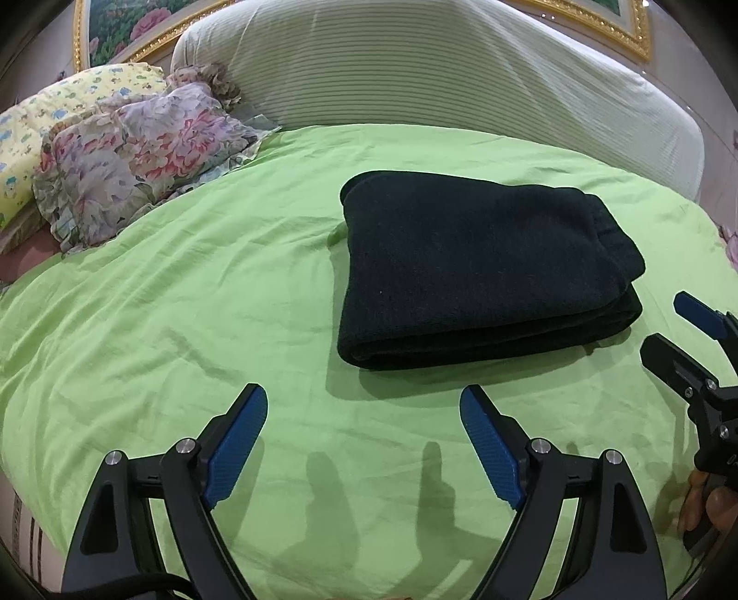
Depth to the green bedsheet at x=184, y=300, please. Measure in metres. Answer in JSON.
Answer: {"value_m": 0.220}
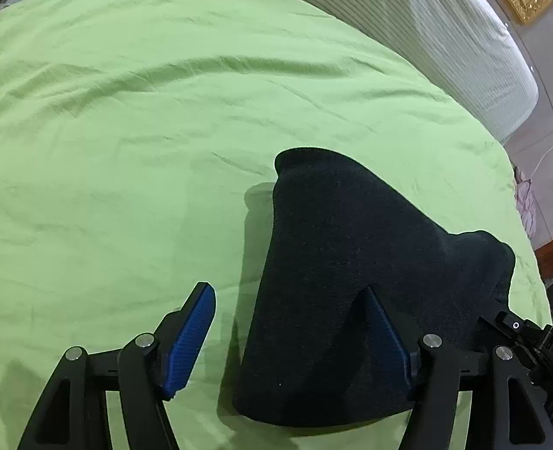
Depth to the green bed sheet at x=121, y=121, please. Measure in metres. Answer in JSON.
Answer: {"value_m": 0.167}
